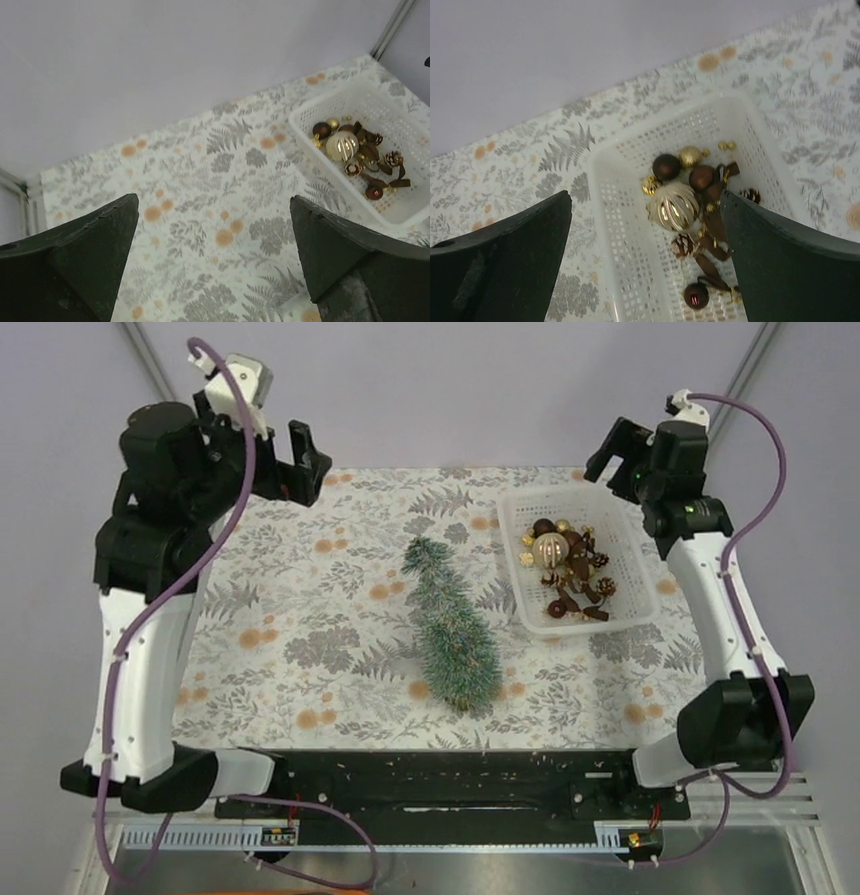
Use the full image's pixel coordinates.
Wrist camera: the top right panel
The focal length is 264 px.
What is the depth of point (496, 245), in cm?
7.7
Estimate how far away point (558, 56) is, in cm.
47.3
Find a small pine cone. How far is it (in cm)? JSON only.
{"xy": [683, 245], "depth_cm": 39.5}
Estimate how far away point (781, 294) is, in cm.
8.2
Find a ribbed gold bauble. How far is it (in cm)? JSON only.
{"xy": [673, 206], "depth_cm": 38.0}
